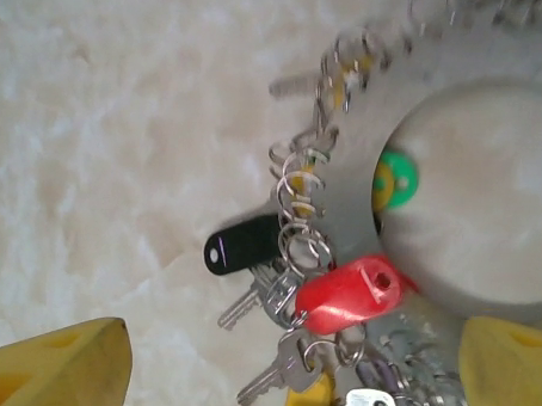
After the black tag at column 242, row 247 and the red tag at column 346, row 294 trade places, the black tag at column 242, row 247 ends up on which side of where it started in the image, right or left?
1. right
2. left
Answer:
1
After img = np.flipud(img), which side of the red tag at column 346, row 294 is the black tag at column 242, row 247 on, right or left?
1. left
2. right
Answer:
1
